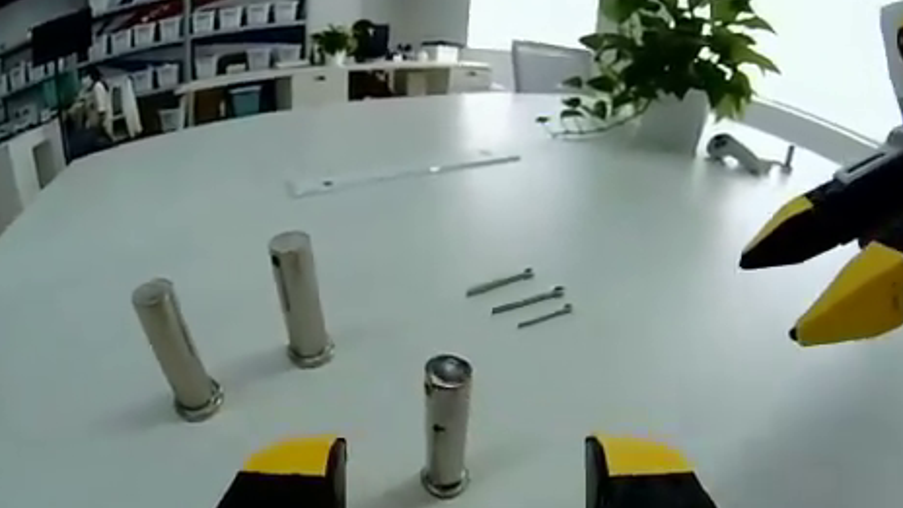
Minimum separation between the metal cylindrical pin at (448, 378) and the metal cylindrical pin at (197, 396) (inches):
3.9
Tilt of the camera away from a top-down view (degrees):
61
